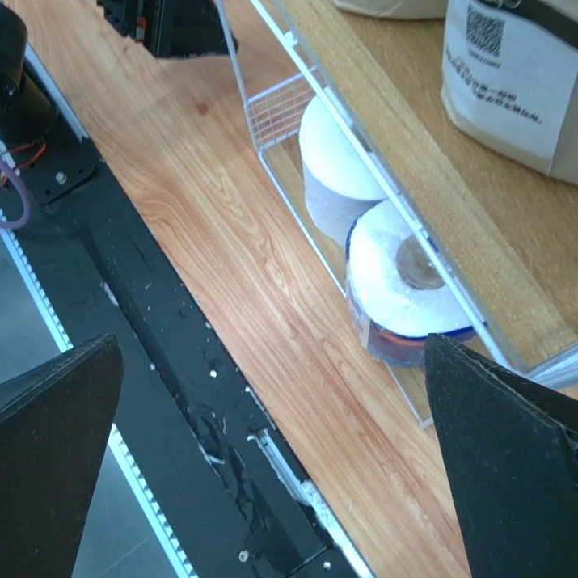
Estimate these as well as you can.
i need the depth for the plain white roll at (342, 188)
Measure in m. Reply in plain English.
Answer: I'd say 0.377 m.
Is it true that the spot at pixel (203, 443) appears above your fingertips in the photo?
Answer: No.
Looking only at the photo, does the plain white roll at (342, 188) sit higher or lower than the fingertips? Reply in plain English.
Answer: In the photo, the plain white roll at (342, 188) appears higher than the fingertips.
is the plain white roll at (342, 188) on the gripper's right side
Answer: yes
